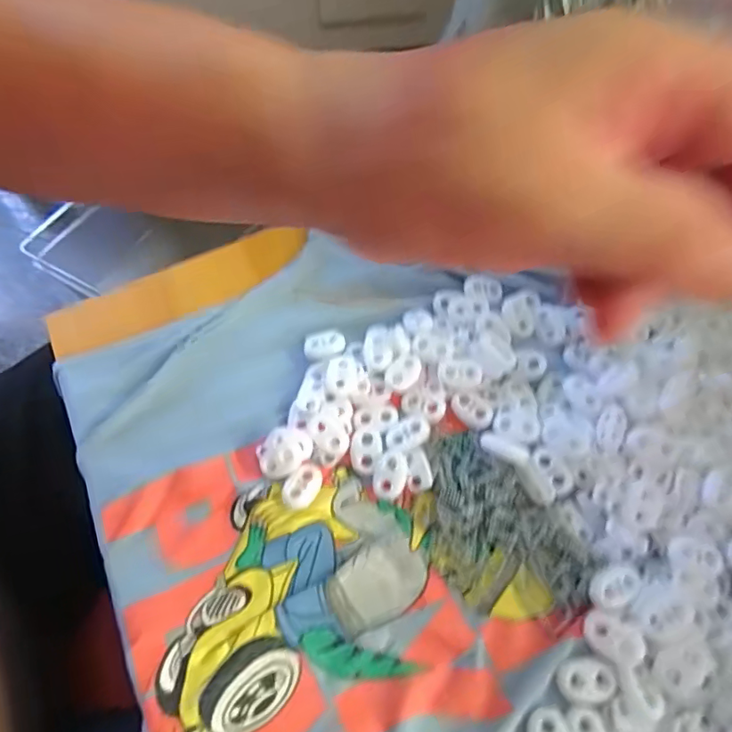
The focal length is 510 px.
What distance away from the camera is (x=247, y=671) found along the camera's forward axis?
0.663 ft

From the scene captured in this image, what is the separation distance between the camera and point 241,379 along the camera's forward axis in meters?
0.271

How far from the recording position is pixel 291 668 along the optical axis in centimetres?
20.5

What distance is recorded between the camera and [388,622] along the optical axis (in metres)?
0.213

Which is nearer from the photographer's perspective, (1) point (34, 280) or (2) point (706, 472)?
(2) point (706, 472)

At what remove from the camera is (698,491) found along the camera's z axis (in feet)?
0.739

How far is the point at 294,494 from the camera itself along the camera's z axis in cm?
23.2

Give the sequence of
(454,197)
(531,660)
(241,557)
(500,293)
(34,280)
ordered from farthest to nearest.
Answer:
(34,280), (500,293), (241,557), (531,660), (454,197)

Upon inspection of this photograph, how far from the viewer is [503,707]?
0.644ft

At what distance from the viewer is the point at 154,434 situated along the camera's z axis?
0.844ft

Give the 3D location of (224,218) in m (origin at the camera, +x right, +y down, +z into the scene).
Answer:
(-0.049, -0.051, 0.177)

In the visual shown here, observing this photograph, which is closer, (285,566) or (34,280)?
(285,566)

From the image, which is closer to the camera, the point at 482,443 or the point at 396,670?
the point at 396,670

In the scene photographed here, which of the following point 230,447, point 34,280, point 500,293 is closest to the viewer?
point 230,447

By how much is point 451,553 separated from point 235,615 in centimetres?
9.6

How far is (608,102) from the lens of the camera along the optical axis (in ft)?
0.356

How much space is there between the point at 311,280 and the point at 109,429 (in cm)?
13.3

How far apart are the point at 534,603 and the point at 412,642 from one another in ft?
0.178

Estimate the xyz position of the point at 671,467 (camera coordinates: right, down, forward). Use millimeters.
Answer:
(137, 45, 229)

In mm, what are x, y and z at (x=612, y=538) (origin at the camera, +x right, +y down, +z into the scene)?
(108, 76, 224)

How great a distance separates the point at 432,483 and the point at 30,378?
0.351 m

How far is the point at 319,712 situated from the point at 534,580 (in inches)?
4.06

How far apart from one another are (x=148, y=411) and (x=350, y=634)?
0.147m
